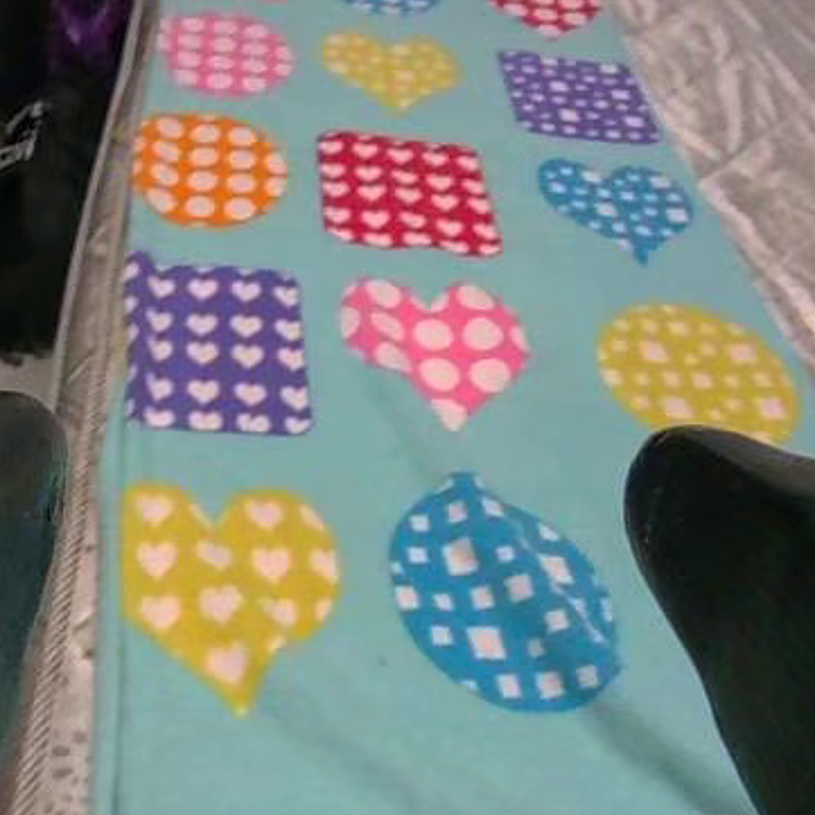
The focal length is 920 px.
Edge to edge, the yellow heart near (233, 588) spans 4.9 inches.
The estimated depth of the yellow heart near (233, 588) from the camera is 18.3 inches.
